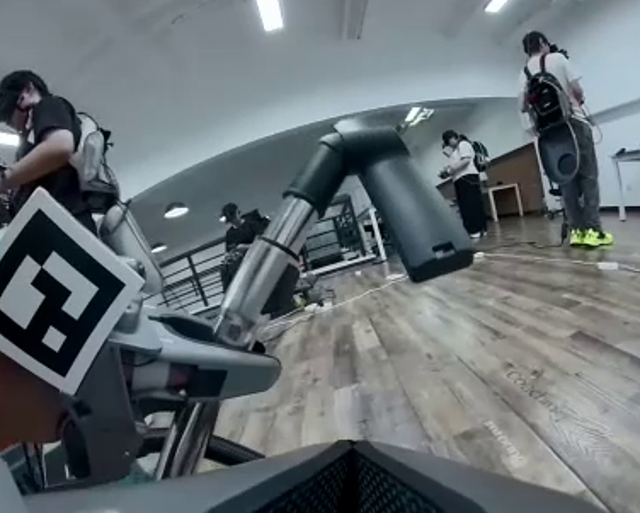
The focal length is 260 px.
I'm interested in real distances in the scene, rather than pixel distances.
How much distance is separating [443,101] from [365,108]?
1.261 m

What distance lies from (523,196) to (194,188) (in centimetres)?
687.0

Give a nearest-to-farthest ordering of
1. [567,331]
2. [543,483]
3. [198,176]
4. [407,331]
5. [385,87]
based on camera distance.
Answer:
[543,483] < [567,331] < [407,331] < [385,87] < [198,176]

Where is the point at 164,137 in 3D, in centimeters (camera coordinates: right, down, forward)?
(-234.8, -186.6, 370.3)

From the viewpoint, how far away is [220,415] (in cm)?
77.4

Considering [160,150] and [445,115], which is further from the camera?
[445,115]

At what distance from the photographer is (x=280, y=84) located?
362.5 centimetres

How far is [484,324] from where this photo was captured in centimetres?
81.7

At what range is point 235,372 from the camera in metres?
0.160

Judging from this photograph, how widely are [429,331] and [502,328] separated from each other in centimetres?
28.0

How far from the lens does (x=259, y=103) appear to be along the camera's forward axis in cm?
365.9

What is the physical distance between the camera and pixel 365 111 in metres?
3.665

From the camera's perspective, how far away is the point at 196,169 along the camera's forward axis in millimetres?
3954

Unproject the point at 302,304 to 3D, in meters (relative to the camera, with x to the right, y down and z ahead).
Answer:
(-0.142, 0.361, 1.983)

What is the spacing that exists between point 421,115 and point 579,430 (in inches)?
264.70

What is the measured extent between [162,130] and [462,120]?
615.2 cm

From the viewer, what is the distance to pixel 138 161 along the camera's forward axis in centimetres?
375.2

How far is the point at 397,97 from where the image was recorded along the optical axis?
360.2cm

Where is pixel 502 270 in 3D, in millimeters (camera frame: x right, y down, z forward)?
(1145, 39, 1405)

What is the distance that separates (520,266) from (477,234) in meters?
2.051

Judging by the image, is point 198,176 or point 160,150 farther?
point 198,176

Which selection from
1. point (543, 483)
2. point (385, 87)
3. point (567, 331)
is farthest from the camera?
point (385, 87)

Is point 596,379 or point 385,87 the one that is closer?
point 596,379
